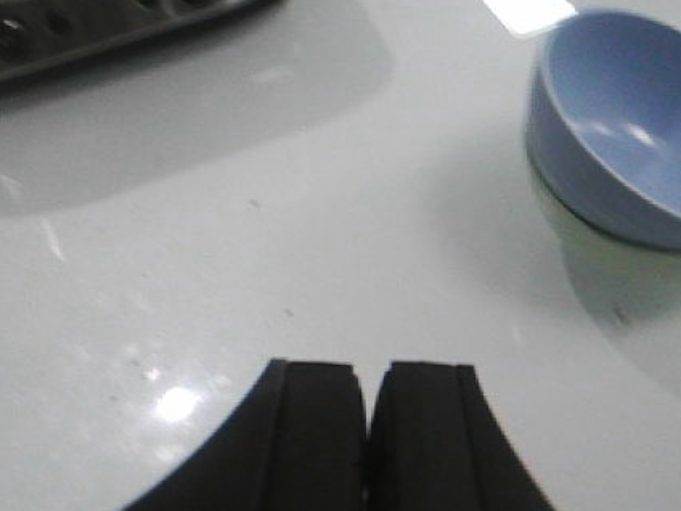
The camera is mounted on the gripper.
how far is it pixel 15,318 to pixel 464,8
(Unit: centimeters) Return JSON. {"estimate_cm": 34.7}
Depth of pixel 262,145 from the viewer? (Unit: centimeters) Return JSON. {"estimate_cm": 47.3}
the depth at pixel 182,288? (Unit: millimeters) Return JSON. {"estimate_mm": 413}
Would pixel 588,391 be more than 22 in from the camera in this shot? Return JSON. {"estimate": false}
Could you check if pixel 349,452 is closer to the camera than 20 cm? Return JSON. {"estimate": true}
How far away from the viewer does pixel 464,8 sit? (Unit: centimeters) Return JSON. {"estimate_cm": 53.8}
